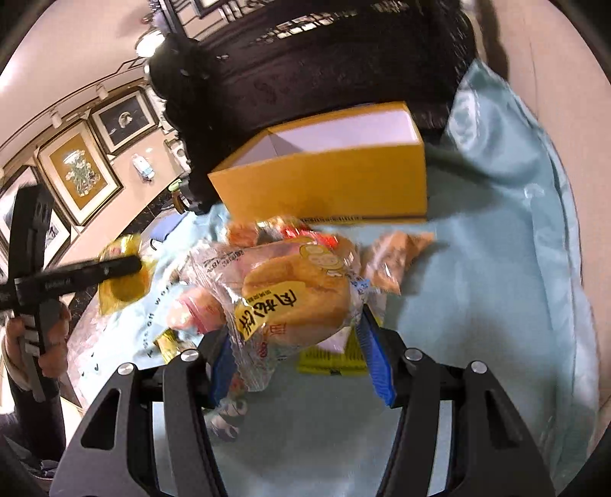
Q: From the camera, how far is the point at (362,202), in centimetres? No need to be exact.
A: about 30 centimetres
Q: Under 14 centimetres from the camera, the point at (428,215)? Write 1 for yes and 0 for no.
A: 0
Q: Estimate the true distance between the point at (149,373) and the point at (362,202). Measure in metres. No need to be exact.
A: about 0.29 metres
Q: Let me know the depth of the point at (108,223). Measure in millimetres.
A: about 2340 millimetres
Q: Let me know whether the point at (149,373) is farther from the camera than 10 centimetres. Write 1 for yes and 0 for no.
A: 0
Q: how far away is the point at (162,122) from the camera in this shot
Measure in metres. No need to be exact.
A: about 2.92 metres
